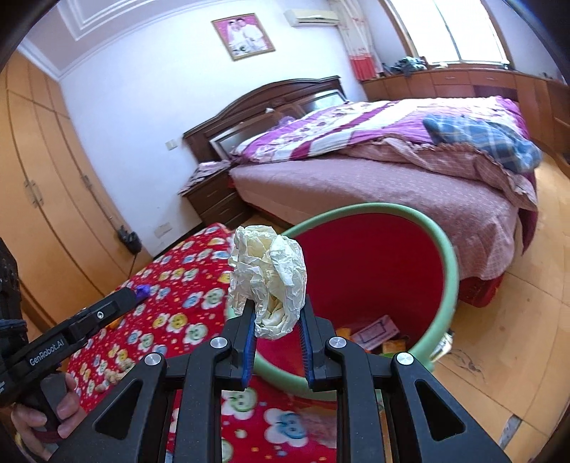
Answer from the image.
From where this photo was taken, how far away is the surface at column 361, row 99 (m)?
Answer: About 2.507 m.
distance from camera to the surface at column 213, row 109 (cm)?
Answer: About 179.3 cm.
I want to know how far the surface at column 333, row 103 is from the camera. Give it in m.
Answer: About 2.245 m.
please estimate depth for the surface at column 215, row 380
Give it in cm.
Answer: About 6.1 cm.
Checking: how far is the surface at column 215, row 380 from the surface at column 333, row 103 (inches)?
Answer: About 113.6 in.
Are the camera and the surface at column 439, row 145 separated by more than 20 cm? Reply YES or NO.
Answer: YES.
